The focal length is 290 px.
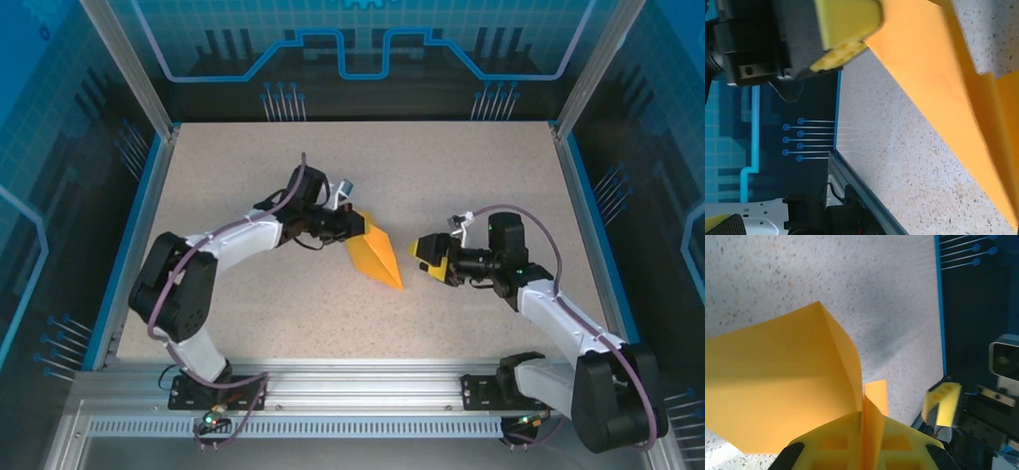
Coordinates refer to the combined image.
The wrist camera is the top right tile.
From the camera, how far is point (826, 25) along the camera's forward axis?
16.9 centimetres

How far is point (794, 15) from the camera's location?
18.1cm

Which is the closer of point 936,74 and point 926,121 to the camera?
point 936,74

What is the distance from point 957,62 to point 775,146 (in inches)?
28.62

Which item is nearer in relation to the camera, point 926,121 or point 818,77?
point 926,121

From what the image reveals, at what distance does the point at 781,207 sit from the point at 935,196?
0.28 metres

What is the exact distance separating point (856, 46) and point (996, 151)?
4.28 inches

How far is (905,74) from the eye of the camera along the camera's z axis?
0.17 m

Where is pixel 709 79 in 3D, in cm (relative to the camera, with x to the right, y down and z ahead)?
(-14.2, -3.5, 27.2)

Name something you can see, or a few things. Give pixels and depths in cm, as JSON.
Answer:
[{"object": "paper", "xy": [950, 68], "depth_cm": 15.0}]

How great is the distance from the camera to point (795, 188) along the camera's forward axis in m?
0.84

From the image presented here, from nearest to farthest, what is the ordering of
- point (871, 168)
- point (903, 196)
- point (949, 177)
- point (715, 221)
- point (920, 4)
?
point (715, 221)
point (920, 4)
point (949, 177)
point (903, 196)
point (871, 168)

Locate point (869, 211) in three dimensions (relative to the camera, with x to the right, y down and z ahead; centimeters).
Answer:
(1.4, 17.4, 52.3)

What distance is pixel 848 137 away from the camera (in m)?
0.67

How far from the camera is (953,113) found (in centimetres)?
15.7

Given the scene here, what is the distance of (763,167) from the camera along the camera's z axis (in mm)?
804

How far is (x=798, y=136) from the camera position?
821 mm
